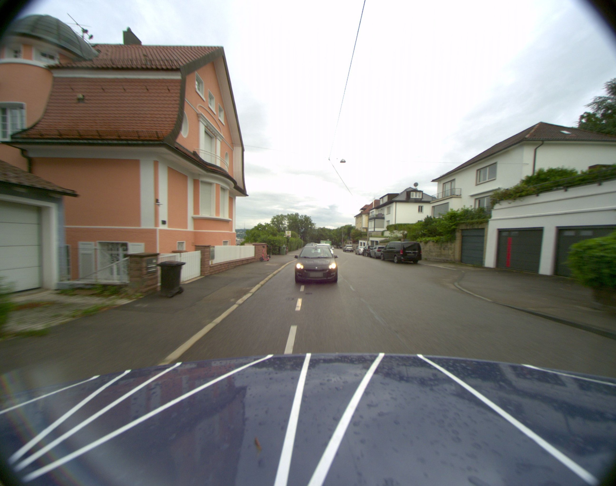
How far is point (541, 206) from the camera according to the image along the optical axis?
36.9 ft

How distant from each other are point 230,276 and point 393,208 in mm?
44376

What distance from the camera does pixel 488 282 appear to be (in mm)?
9575

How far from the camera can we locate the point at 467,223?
16.4 metres

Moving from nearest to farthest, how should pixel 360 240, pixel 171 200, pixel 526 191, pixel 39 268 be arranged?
pixel 39 268
pixel 171 200
pixel 526 191
pixel 360 240

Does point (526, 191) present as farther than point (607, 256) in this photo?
Yes

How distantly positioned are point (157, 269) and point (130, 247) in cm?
439

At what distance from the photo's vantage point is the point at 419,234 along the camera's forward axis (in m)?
25.2

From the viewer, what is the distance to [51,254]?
5.42 metres

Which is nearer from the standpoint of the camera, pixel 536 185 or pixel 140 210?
pixel 140 210

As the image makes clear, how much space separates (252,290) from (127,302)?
335 centimetres

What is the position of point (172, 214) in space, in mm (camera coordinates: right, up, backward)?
(-6113, 1365, -9682)

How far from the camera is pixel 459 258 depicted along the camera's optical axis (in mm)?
17382

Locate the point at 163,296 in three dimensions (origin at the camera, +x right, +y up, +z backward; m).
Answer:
(-3.73, -1.30, -5.55)

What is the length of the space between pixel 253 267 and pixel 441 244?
1654 centimetres

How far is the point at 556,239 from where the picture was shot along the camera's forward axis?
34.3 feet

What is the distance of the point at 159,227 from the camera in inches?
348

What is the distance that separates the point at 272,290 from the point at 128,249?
7.94 meters

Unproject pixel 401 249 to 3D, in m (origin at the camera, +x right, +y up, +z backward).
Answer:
(7.65, -0.33, -17.92)

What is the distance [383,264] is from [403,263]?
265 centimetres

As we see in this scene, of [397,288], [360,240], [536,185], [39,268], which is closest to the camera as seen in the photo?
[39,268]

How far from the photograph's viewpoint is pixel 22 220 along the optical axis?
507 cm

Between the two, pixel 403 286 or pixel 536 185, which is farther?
pixel 536 185
